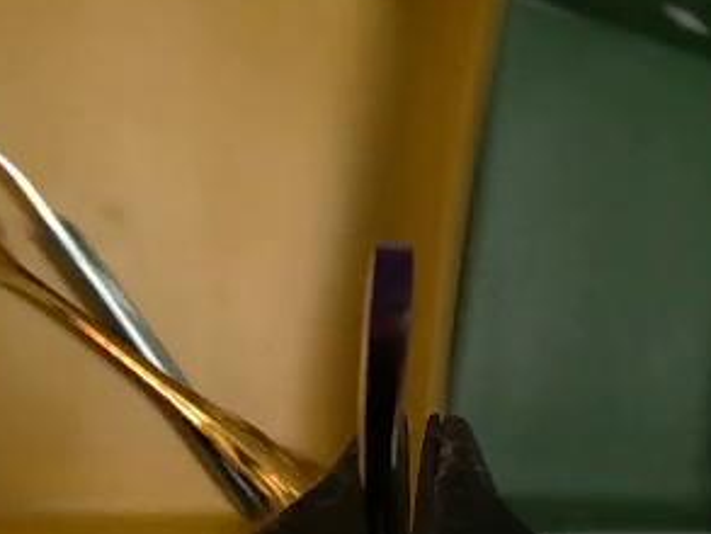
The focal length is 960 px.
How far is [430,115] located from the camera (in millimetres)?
316

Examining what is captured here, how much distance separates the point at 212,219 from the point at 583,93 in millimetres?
157

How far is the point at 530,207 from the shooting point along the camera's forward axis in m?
0.37

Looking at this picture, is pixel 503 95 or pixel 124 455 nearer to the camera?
pixel 124 455

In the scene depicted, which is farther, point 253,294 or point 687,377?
point 687,377

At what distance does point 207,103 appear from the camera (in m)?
0.32

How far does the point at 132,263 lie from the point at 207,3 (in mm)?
86

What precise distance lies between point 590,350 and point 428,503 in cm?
29.3

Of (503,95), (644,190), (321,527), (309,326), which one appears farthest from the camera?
(644,190)

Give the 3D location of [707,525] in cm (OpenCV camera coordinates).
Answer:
(14.9, 10.9, 38.5)

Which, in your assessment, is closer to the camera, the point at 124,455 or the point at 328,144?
the point at 124,455

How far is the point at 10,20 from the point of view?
29.3 cm

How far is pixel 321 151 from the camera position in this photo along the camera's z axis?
331 mm

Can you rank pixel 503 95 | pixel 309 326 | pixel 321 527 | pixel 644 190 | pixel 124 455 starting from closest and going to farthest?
pixel 321 527, pixel 124 455, pixel 309 326, pixel 503 95, pixel 644 190

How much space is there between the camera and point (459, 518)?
0.315 ft

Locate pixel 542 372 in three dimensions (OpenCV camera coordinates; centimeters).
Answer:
(7.4, 4.2, 37.1)

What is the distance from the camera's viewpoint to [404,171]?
1.076 ft

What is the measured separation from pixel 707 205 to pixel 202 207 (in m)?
0.22

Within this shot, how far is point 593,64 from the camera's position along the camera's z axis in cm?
37.6

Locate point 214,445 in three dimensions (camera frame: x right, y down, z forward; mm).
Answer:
(-46, 59, 317)

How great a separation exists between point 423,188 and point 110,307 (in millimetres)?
105

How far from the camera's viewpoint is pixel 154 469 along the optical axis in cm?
31.1

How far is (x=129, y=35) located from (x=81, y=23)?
0.01 metres
